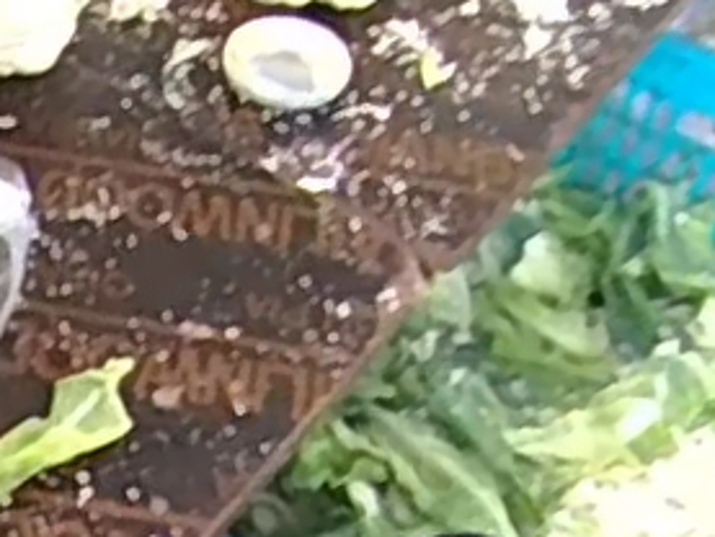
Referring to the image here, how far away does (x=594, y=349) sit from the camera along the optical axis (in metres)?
1.12

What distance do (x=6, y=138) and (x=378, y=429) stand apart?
0.952 feet

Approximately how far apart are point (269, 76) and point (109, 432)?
0.905ft

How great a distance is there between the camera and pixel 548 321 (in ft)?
3.68

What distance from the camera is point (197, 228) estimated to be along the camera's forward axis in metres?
0.76

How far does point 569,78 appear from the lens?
0.92 meters

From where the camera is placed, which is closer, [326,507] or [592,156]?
[326,507]

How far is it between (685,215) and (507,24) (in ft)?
0.89

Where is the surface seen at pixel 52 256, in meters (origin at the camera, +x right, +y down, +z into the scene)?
(-0.143, -0.005, 0.723)

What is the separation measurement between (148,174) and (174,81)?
0.256ft

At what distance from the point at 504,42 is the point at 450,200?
16.0cm

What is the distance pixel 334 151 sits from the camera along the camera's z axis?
820mm

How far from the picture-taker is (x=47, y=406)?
65.2 centimetres

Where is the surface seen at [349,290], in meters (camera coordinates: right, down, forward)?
(-0.004, 0.010, 0.739)

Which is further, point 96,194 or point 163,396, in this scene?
point 96,194

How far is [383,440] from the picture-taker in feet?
3.01

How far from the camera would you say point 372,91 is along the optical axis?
861 millimetres

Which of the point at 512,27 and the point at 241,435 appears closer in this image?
the point at 241,435

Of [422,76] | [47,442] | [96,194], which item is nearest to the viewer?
[47,442]

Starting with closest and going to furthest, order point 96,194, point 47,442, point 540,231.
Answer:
1. point 47,442
2. point 96,194
3. point 540,231

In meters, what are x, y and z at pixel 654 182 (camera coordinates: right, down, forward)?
(0.212, -0.063, 1.153)

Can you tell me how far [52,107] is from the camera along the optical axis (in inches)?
31.36
